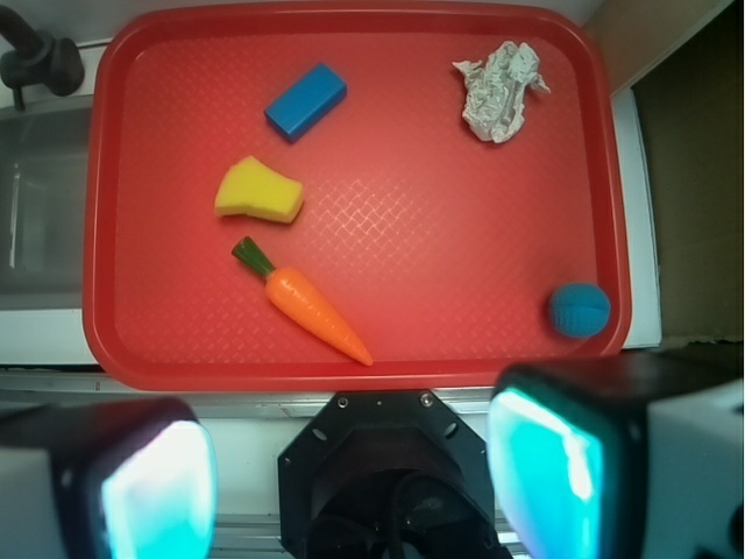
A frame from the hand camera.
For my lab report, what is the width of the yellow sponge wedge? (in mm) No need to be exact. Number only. 37
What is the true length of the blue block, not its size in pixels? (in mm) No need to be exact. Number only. 65
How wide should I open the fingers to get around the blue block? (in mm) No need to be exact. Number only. 33
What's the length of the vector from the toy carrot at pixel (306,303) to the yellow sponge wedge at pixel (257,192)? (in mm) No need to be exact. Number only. 84
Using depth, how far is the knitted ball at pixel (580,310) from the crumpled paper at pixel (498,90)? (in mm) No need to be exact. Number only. 172
